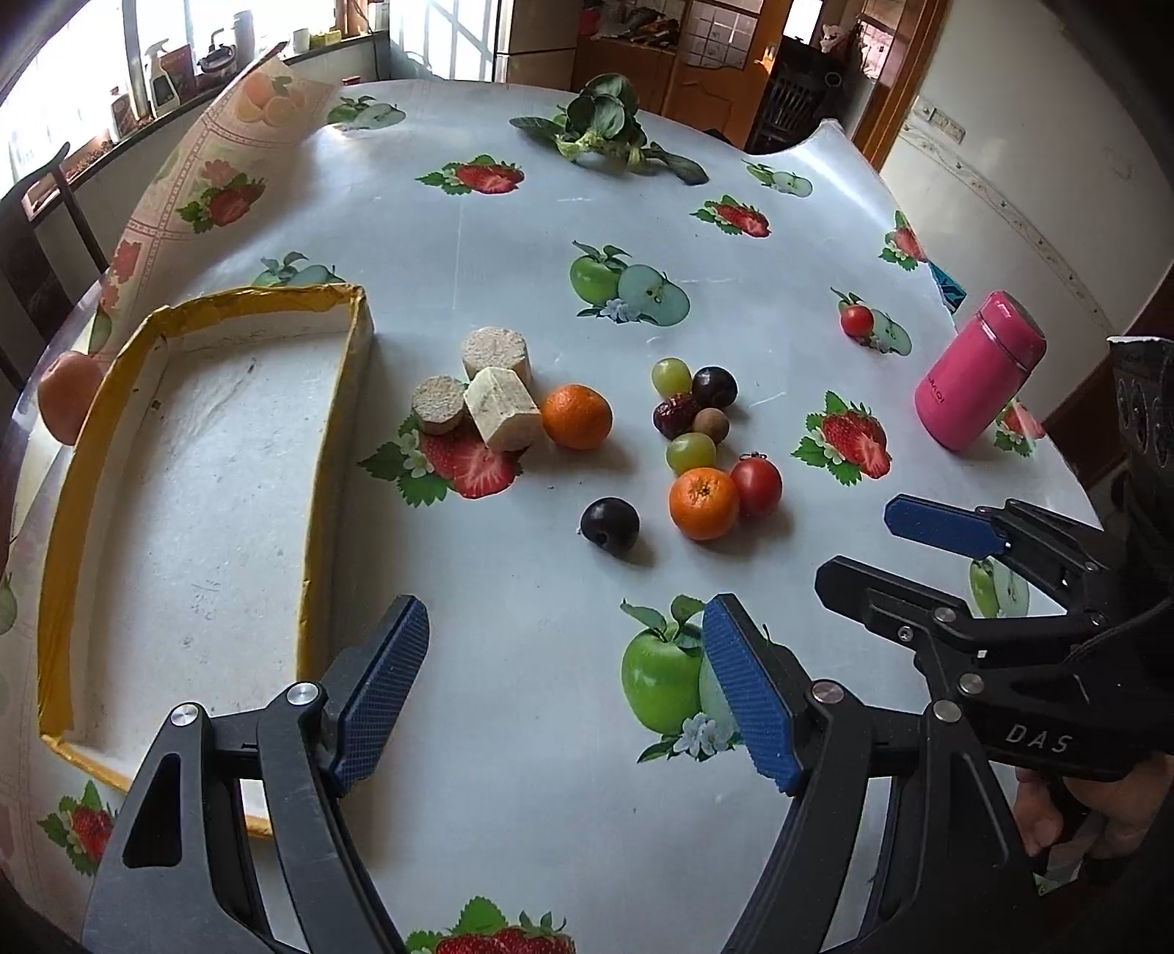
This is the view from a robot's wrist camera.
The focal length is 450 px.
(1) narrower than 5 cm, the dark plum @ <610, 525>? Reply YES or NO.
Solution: YES
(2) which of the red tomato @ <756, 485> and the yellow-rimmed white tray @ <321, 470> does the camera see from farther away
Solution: red tomato
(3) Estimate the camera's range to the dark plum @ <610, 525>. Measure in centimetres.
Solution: 20.6
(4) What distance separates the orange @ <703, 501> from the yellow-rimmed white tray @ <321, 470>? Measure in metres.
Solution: 0.175
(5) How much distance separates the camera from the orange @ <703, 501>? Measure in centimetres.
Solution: 20.7
